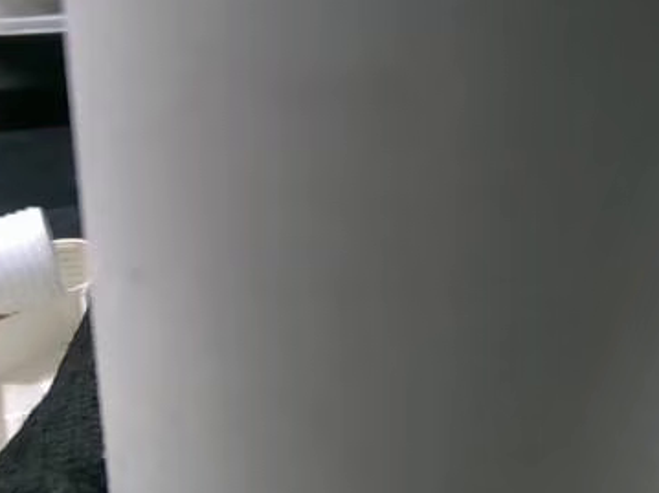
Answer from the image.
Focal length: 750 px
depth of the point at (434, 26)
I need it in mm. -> 42
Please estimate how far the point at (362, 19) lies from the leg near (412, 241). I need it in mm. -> 14
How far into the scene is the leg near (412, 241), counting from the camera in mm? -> 47
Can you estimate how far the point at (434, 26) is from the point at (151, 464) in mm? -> 41
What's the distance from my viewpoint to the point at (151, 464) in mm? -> 60
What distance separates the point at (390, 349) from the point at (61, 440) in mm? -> 35
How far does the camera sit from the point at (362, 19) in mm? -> 42
